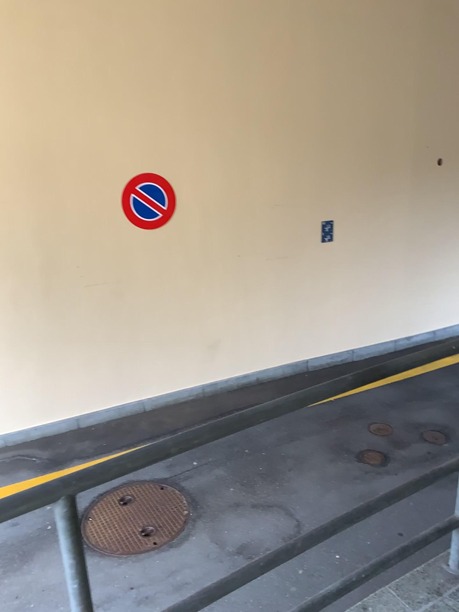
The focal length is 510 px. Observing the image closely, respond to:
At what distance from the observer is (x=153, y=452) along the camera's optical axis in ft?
3.54

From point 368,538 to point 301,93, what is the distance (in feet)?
12.8

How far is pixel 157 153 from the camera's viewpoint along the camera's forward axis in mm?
4488

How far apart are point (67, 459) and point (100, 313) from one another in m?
1.29

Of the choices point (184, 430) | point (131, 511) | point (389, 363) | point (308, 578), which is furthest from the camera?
point (131, 511)

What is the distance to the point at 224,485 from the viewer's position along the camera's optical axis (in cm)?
385

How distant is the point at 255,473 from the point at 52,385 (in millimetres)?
2012

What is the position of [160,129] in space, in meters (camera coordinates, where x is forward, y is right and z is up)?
(4.44, -0.60, 1.49)

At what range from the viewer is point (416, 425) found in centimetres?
448

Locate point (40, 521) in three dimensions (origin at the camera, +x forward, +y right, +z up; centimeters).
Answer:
(357, -132, -156)

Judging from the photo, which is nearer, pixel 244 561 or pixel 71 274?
pixel 244 561

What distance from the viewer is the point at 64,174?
422cm

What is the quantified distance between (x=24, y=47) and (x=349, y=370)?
380 cm

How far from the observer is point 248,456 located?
418 cm

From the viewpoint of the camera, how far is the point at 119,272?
462cm

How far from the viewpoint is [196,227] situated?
15.8 ft

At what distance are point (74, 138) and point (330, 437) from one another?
331 cm

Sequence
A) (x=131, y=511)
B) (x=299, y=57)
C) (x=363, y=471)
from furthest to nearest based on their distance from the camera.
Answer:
1. (x=299, y=57)
2. (x=363, y=471)
3. (x=131, y=511)

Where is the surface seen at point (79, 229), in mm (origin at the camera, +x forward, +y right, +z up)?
(4379, -1291, 602)

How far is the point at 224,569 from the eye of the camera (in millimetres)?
3084

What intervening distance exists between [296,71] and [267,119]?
0.53m

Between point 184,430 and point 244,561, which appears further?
point 244,561

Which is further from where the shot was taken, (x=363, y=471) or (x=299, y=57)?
(x=299, y=57)
